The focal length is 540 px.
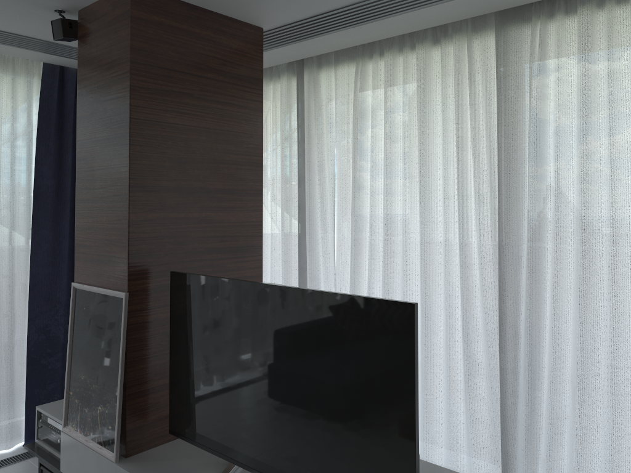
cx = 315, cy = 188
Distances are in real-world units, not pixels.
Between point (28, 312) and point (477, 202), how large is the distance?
2950 millimetres

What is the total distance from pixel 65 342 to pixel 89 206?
68.7 inches

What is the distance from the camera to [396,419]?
1.61m

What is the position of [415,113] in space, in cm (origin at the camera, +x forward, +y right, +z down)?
(320, 59, -44)

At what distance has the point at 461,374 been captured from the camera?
2.96 m

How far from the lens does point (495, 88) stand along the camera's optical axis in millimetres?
2846

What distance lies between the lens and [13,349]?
3.54 metres

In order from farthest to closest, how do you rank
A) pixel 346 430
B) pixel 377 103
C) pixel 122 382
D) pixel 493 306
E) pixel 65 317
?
pixel 65 317 → pixel 377 103 → pixel 493 306 → pixel 122 382 → pixel 346 430

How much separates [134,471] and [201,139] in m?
1.46

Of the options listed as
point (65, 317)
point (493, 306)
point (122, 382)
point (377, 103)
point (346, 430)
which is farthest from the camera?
point (65, 317)

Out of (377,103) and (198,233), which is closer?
(198,233)

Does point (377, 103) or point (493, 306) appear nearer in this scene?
point (493, 306)

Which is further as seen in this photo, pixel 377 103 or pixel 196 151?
pixel 377 103

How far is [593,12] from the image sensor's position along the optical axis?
2.50 metres

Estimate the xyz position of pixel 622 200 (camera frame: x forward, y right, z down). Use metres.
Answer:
(2.43, 1.37, 0.06)

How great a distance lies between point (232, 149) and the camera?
2792 millimetres

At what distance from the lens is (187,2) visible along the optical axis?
2604 millimetres

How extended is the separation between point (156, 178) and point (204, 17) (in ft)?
2.78

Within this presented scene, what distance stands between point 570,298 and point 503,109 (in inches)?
38.5

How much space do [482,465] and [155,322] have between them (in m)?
1.84

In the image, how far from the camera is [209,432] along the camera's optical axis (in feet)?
7.17

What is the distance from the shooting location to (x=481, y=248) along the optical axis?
285 cm

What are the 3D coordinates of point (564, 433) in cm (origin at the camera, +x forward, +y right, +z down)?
(258, 118, 117)
